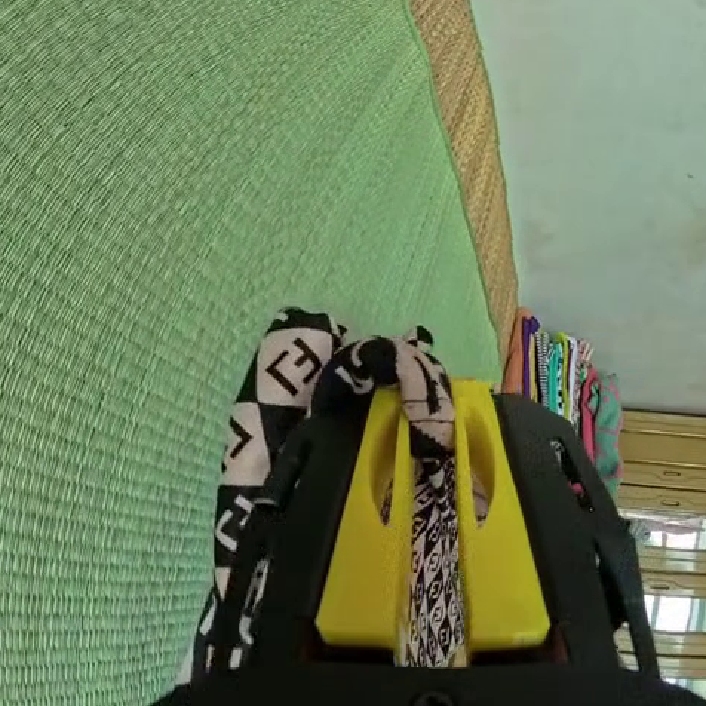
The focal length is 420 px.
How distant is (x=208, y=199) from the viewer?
180mm

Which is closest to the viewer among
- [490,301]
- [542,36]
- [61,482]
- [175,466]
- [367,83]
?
[61,482]

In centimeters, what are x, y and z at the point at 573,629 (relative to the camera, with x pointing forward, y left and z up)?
(5.2, -3.4, -4.5)

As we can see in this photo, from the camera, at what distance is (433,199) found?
431 millimetres

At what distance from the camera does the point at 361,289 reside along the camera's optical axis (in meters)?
0.314

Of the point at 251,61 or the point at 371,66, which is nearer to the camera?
the point at 251,61

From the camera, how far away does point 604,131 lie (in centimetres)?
58.2

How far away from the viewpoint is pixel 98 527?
0.442ft

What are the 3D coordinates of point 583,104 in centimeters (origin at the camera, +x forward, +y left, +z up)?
(55.8, -35.5, 42.4)

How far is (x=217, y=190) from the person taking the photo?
0.184 metres

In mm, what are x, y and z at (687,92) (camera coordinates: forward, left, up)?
(446, -489, 431)

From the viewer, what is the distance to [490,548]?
69 mm

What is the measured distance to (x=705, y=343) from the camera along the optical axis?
0.964 m

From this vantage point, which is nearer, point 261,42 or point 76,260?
point 76,260

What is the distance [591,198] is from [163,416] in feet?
2.786

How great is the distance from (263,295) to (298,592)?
0.568ft

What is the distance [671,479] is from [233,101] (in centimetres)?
177.4

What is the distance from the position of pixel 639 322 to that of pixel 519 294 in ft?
1.205

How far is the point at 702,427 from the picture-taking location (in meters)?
1.289

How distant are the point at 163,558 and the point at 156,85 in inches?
7.61

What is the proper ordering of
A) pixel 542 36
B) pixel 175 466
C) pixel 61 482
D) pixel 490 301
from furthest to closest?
1. pixel 490 301
2. pixel 542 36
3. pixel 175 466
4. pixel 61 482

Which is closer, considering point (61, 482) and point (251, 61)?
point (61, 482)

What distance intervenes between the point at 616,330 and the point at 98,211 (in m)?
1.271
